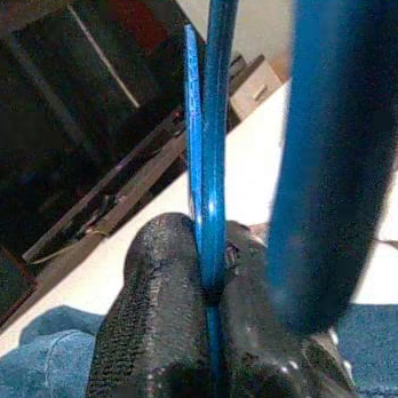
### In terms of depth, which comes first from the camera: the surface at 394,36 or the surface at 230,279?
the surface at 394,36

### What's the distance between the surface at 296,336 and the surface at 186,275? Round it.
2 cm

### how far away is the surface at 296,336 from the camera in this shot
Round it.
7 cm

